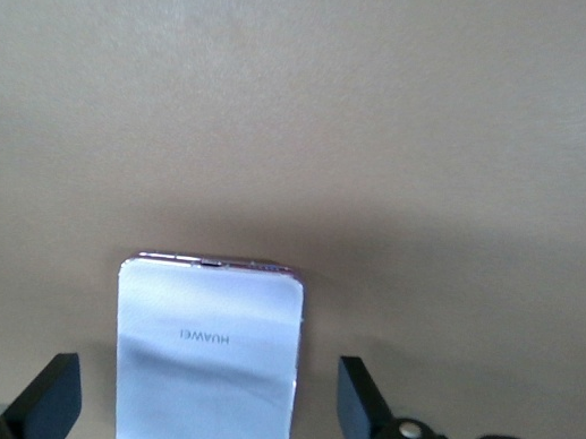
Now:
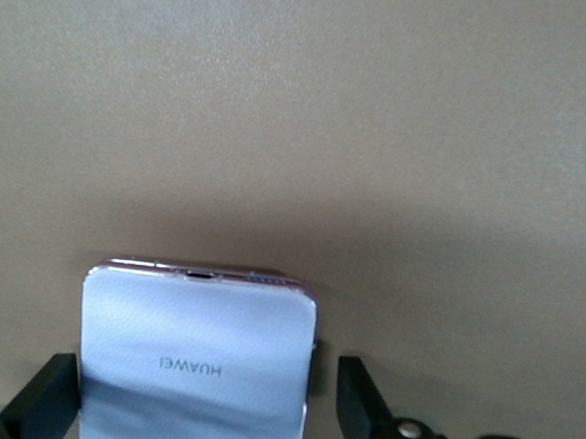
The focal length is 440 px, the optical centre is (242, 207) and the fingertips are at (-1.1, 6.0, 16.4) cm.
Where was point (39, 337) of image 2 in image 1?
[82, 321]
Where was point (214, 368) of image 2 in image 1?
[223, 338]
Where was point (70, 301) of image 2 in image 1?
[107, 289]
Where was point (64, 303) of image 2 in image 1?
[102, 291]
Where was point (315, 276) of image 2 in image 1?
[316, 268]
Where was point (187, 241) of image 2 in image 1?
[200, 238]
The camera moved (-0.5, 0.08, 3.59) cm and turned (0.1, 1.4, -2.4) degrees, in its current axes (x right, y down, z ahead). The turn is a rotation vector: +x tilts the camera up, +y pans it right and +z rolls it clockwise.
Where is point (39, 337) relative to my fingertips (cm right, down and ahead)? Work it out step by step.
In image 1: (82, 321)
Lens distortion: small
Corrected for the turn = (82, 321) rotated by (-0.1, -1.4, 2.4) degrees = (65, 316)
Parallax in x = 65 - 39 = 26 px
Pixels from centre = 65 - 242 = -177 px
Depth = (focal length * move right - pixels from centre * move ahead) / parallax = (440 * (-0.5) - (-177) * 3.59) / 26 = (-220 - (-635.43)) / 26 = 415.43 / 26 = 16.0 cm
Right of the camera = (x - centre x) * depth / focal length = (39 - 242) * 16.0 / 440 = -7.4 cm
Down from the camera = (y - centre y) * depth / focal length = (337 - 207) * 16.0 / 440 = 4.7 cm
Offset = (right, down, depth) - fingertips = (-7.4, 4.7, 16.0) - (-1.1, 6.0, 16.4) = (-6.3, -1.3, -0.4) cm
If I closed now, would that point be between the fingertips? no
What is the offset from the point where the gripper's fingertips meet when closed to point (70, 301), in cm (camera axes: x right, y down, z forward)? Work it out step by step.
In image 1: (107, 289)
Lens distortion: small
Corrected for the turn = (107, 289) rotated by (-0.1, -1.4, 2.4) degrees = (92, 284)
Parallax in x = 92 - 70 = 22 px
Pixels from centre = 92 - 242 = -150 px
Depth = (focal length * move right - pixels from centre * move ahead) / parallax = (440 * (-0.5) - (-150) * 3.59) / 22 = (-220 - (-538.5)) / 22 = 318.5 / 22 = 14.5 cm
Right of the camera = (x - centre x) * depth / focal length = (70 - 242) * 14.5 / 440 = -5.7 cm
Down from the camera = (y - centre y) * depth / focal length = (301 - 207) * 14.5 / 440 = 3.1 cm
Offset = (right, down, depth) - fingertips = (-5.7, 3.1, 14.5) - (-1.1, 6.0, 16.4) = (-4.6, -2.9, -1.9) cm
If I closed now, would that point be between the fingertips? no
